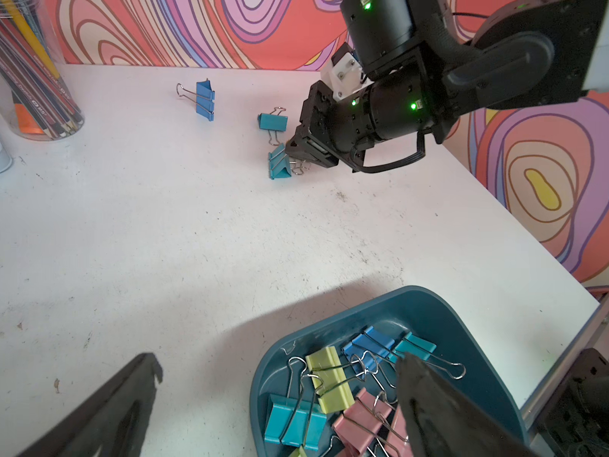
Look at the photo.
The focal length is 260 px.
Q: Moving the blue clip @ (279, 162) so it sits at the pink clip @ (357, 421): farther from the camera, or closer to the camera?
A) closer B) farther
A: A
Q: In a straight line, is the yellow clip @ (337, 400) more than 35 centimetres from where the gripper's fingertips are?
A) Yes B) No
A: B
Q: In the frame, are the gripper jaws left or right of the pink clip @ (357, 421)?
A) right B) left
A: B
